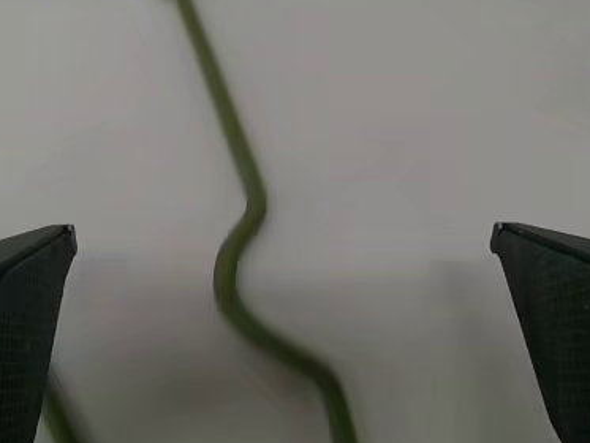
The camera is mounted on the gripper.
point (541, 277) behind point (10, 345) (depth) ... 1 inch
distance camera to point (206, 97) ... 6 inches
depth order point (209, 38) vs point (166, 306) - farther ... Point (209, 38)
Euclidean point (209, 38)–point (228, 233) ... 2 inches
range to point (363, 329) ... 5 inches
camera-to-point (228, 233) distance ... 5 inches
